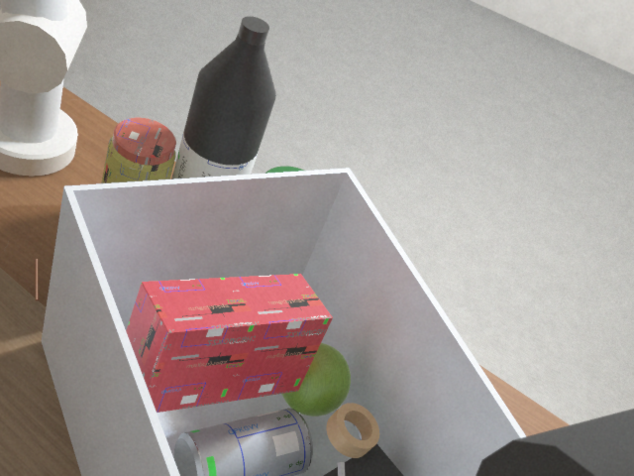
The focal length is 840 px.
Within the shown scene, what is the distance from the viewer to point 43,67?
0.961 m

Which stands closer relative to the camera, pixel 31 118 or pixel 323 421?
pixel 323 421

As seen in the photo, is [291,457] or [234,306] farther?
[291,457]

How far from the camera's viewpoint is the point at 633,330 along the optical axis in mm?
2326

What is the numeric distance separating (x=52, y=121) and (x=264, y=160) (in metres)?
1.326

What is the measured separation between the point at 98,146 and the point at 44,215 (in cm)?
15.8

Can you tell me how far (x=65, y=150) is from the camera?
3.508ft

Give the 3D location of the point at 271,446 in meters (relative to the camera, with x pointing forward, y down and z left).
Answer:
(0.806, 0.200, 0.043)

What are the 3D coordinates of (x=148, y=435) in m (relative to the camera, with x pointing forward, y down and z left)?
(0.614, 0.144, 0.122)

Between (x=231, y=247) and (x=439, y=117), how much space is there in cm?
203.3

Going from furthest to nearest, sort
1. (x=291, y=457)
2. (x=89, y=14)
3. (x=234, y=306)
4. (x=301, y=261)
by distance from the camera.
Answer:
(x=89, y=14) → (x=301, y=261) → (x=291, y=457) → (x=234, y=306)

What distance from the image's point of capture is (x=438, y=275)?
2.238m

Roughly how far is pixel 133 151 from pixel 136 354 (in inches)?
11.27

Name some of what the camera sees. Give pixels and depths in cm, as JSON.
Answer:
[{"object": "box", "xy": [225, 337], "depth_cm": 72.2}, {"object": "can", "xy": [248, 447], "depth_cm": 79.5}, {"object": "bottle", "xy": [229, 108], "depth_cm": 89.6}]

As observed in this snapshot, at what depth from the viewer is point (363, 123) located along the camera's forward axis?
8.705 ft

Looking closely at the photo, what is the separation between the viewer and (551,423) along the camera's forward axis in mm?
1032

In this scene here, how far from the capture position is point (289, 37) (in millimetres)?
2897

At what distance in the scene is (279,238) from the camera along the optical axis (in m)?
0.927
